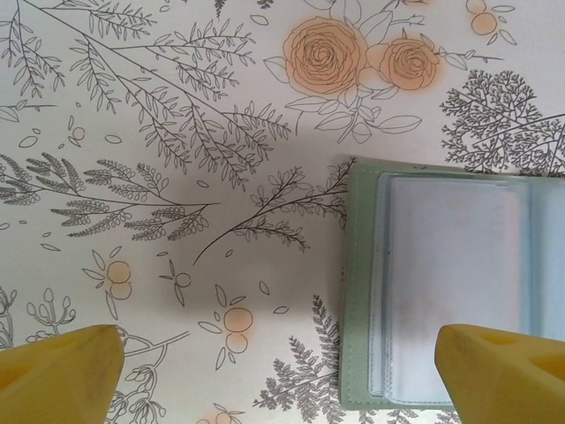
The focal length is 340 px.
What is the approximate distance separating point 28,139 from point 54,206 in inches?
1.36

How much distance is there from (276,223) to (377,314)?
0.06 m

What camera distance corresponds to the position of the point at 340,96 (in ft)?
0.53

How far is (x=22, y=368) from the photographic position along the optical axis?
0.07 metres

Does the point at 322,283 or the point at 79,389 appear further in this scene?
the point at 322,283

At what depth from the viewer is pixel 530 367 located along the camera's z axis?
68mm

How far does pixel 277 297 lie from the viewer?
154 mm

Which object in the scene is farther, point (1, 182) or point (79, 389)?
point (1, 182)

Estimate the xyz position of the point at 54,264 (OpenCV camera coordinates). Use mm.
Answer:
(-105, 24, 154)

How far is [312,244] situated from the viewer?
0.514 feet

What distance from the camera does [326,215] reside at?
15.8cm

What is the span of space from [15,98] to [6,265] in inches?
3.08

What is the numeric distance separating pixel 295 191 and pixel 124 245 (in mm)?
82

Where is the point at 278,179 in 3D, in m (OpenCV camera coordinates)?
(-0.003, -0.015, 0.159)

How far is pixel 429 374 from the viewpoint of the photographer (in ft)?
0.47

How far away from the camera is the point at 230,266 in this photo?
155mm
